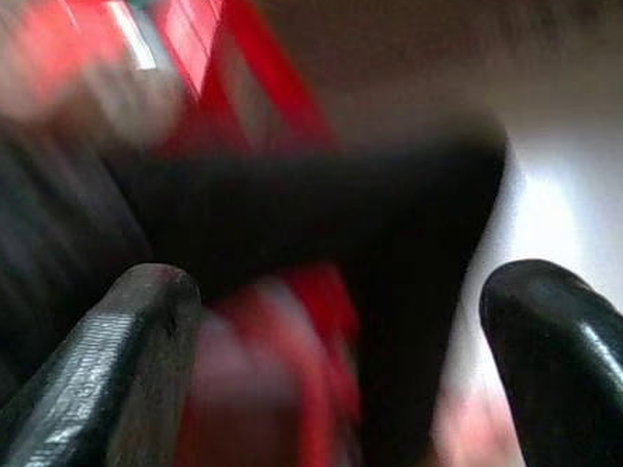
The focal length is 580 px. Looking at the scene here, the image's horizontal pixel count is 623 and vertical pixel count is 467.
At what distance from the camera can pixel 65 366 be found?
0.07 meters

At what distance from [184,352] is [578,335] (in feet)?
0.20

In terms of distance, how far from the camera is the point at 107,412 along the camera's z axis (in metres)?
0.06

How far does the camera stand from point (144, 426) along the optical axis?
2.71 inches

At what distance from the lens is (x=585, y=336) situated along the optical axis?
0.234ft

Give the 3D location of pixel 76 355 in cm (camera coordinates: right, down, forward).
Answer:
(-2.8, 1.4, 6.6)

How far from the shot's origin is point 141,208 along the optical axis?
35.5 centimetres

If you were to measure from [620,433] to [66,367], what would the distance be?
0.06m

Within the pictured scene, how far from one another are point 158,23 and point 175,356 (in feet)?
2.03

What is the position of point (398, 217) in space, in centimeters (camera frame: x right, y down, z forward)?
(5.2, -1.0, 33.9)

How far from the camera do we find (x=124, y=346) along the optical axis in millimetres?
68

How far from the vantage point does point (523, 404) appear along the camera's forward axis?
85 millimetres

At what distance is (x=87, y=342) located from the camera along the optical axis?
6.9cm

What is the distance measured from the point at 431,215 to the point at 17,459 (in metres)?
0.30

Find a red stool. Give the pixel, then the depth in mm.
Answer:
(206, 38), 630 mm
